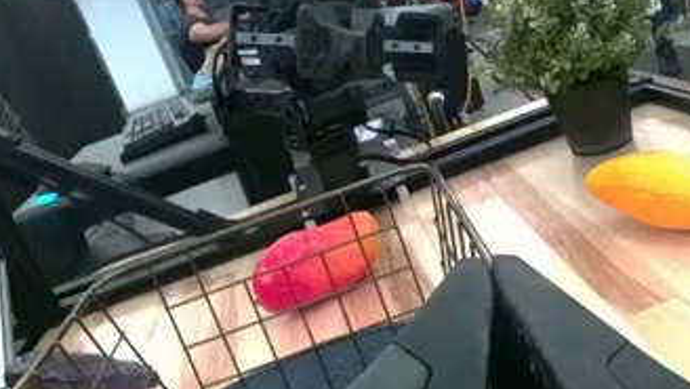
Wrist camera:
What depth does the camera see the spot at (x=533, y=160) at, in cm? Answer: 72.1
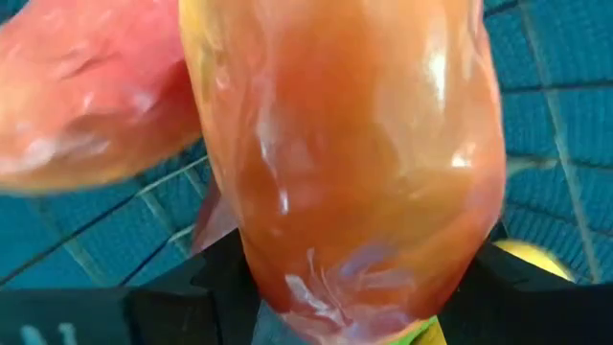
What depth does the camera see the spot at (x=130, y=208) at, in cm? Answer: 15.9
